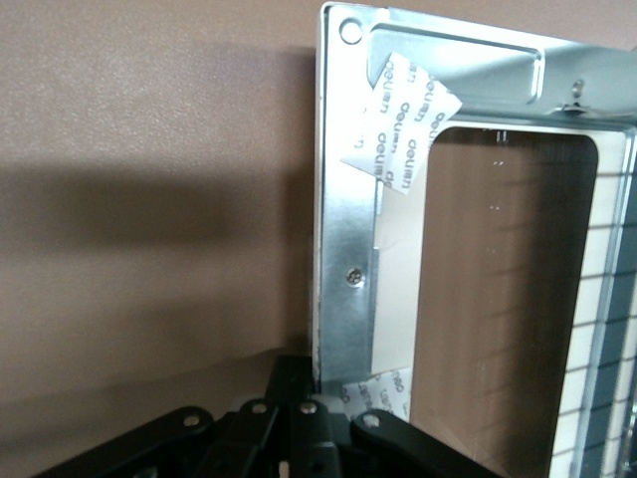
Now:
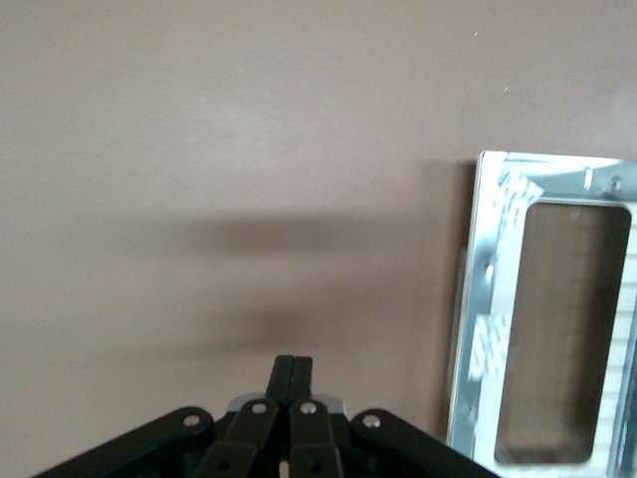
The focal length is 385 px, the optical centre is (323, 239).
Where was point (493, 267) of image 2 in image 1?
[369, 277]
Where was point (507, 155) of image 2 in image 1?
[376, 15]
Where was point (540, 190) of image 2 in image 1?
[456, 102]
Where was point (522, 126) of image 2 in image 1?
out of view
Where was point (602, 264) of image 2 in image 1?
[538, 242]
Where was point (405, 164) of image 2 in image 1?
[156, 50]
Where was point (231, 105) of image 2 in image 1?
out of view
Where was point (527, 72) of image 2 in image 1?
out of view
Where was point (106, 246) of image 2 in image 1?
out of view
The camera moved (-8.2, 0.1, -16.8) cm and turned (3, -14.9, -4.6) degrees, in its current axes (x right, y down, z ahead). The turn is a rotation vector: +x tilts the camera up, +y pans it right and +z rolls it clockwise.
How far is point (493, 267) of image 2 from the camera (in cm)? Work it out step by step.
Same point in image 1: (369, 277)
Lens distortion: small
Corrected for the turn = (369, 277) rotated by (-3, 14.9, 4.6) degrees = (473, 309)
Disparity in y = 309 - 267 = 42 px
Pixels from centre = 309 - 239 = 70 px
Depth = (focal length * move down - pixels from centre * move ahead) / disparity = (385 * 0.1 - 70 * (-16.8)) / 42 = (38.5 - (-1176)) / 42 = 1214.5 / 42 = 28.9 cm
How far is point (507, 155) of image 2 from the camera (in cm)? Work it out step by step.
Same point in image 1: (376, 15)
Lens distortion: small
Corrected for the turn = (376, 15) rotated by (-3, 14.9, 4.6) degrees = (500, 34)
Disparity in y = 34 - 155 = -121 px
Pixels from centre = 34 - 239 = -205 px
Depth = (focal length * move down - pixels from centre * move ahead) / disparity = (385 * 0.1 - (-205) * (-16.8)) / (-121) = (38.5 - 3444) / (-121) = -3405.5 / (-121) = 28.1 cm
